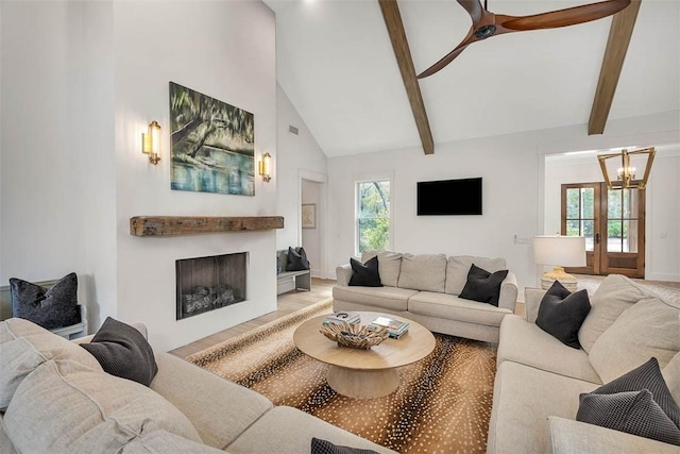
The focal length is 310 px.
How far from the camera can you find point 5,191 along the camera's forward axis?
8.72 feet

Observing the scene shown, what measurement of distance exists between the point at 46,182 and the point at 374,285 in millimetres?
3566

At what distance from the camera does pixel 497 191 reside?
5.26 metres

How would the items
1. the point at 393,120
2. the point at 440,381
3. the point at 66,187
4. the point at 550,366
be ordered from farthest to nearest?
the point at 393,120 > the point at 66,187 > the point at 440,381 > the point at 550,366

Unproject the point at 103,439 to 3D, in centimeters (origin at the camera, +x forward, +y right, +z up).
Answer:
(74, -56, -51)

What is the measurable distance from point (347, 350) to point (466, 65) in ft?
14.0

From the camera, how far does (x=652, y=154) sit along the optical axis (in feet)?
15.0

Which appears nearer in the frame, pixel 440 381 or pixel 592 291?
pixel 440 381

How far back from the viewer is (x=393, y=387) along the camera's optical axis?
230 cm

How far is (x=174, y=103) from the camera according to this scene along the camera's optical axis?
311 cm

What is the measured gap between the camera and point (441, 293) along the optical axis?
3664 mm

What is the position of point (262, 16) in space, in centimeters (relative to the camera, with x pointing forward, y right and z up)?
(417, -104, 284)

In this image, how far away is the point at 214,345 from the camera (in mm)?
3232

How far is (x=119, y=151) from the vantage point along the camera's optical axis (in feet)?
8.93

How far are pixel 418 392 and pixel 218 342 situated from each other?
213 centimetres

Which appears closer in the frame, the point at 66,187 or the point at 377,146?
the point at 66,187

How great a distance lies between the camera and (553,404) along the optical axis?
1.46m

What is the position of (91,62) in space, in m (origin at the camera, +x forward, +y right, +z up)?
(2.87, -2.31, 1.53)

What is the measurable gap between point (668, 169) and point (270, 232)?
26.1 feet

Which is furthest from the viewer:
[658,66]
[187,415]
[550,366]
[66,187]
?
[658,66]

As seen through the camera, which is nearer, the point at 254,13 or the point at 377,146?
the point at 254,13

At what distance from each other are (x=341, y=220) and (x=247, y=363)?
4358 millimetres

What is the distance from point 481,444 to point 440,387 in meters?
0.60
